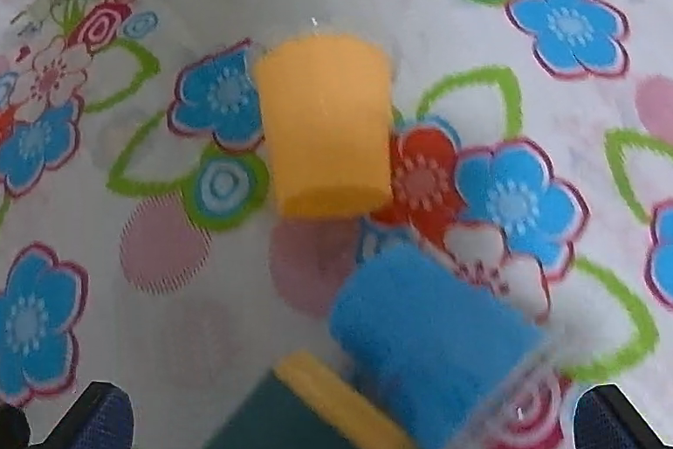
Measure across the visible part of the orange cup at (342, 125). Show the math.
Actual size ≈ 5.8 cm
Opposite edges: (263, 127), (390, 124)
Size in pixels = √((390 − 263)² + (127 − 124)²) = 127 px
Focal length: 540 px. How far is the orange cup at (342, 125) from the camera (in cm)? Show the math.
Distance = focal length × actual size ÷ size in pixels = 540 × 5.8 ÷ 127 = 24.7 cm
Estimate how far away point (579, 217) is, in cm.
26.0
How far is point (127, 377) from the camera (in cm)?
24.5
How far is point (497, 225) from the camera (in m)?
0.262
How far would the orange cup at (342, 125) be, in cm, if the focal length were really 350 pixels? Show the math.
Distance = focal length × actual size ÷ size in pixels = 350 × 5.8 ÷ 127 = 16.0 cm
